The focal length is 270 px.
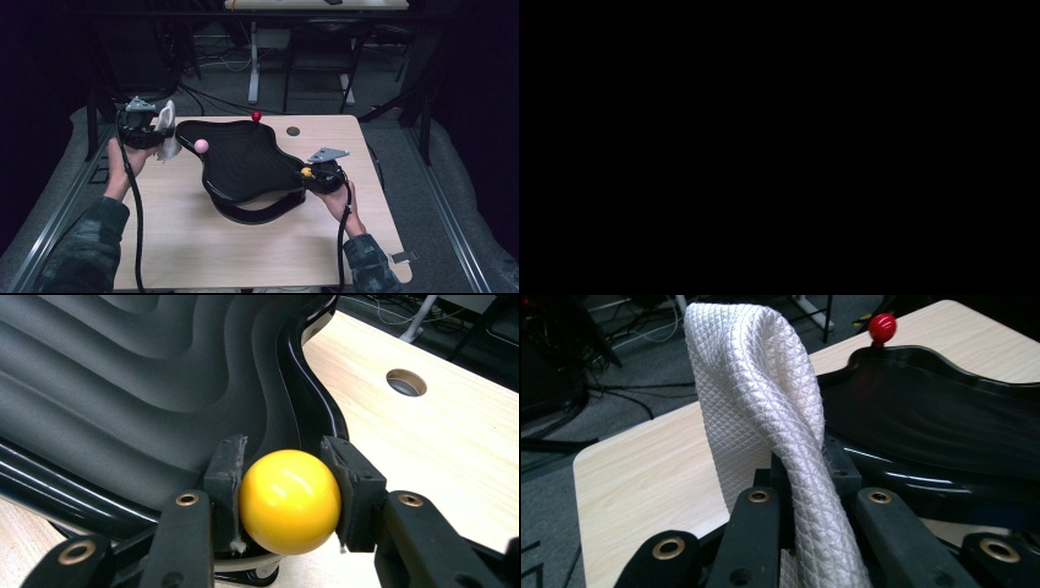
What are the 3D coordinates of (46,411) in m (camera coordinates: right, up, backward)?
(-0.073, 0.010, -0.090)

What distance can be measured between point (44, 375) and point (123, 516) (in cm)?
5.9

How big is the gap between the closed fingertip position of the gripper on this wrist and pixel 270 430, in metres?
0.04

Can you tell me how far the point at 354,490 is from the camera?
7.5cm

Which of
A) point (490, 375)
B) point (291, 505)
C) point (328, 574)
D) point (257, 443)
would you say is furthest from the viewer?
point (490, 375)

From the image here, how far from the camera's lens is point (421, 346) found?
1.45 metres

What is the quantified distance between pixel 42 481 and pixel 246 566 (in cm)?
7.0

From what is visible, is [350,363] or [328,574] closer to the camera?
[328,574]

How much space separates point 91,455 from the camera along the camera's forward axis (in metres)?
0.09

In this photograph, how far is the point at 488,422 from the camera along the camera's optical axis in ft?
0.98

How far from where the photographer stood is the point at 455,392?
0.32 metres

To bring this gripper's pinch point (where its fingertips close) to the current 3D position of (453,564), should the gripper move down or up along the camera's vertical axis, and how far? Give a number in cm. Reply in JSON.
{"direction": "down", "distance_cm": 1.7}

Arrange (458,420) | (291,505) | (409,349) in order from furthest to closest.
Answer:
(409,349) > (458,420) > (291,505)

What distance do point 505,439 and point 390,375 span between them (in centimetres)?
13.9

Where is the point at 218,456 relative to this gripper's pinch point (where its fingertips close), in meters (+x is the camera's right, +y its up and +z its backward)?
(-0.022, 0.002, 0.028)

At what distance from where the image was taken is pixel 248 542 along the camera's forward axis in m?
0.09

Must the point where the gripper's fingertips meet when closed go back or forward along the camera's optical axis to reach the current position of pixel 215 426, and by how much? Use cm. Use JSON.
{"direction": "forward", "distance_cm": 1.9}

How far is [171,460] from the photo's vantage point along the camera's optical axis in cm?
10.4

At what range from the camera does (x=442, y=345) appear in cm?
146.3

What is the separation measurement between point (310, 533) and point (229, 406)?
87mm

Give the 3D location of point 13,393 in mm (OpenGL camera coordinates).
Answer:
(-82, 16, -88)

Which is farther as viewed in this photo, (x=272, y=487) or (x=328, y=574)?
(x=328, y=574)

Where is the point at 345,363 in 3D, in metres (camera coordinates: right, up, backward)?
(0.110, 0.099, -0.337)

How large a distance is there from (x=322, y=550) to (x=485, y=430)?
237 millimetres

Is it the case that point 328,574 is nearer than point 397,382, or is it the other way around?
point 328,574

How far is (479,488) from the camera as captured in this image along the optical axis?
0.25 metres

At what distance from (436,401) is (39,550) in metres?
0.41
